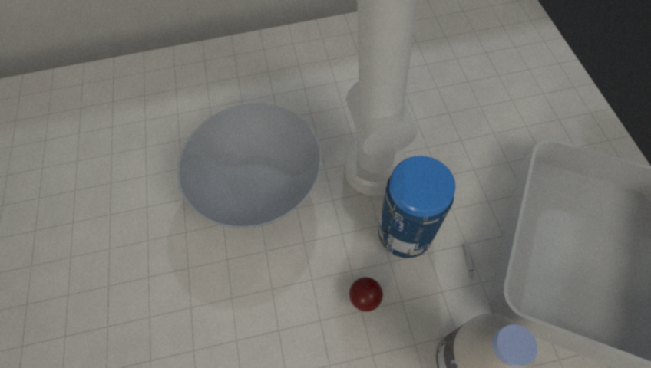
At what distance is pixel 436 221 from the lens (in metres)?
0.429

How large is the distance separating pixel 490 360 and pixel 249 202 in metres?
0.352

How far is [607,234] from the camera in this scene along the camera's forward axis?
20.96 inches

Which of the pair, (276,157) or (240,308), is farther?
(276,157)

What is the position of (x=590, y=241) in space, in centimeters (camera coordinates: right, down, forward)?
(33.4, 7.3, 52.9)

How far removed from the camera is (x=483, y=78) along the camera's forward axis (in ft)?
2.170

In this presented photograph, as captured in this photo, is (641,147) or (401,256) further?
(641,147)

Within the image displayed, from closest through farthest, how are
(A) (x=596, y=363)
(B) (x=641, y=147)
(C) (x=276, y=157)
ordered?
1. (A) (x=596, y=363)
2. (C) (x=276, y=157)
3. (B) (x=641, y=147)

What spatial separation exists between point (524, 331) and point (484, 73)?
0.455 m

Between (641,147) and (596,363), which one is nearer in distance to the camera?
(596,363)

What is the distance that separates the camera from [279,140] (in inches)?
23.82

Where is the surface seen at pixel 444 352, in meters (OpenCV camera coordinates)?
(0.120, 0.171, 0.426)

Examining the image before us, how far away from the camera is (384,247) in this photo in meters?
0.531

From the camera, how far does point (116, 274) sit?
0.537m

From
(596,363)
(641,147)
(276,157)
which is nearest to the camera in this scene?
(596,363)

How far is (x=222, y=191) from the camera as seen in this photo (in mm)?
580

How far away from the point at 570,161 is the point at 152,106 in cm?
61.4

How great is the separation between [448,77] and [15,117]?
0.687m

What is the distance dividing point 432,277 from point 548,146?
23.2 centimetres

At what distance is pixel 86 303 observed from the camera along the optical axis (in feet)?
1.711

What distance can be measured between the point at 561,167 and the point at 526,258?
14.8 cm

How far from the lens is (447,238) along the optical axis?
1.776ft

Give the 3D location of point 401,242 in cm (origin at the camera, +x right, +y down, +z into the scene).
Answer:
(8.8, 6.7, 48.2)
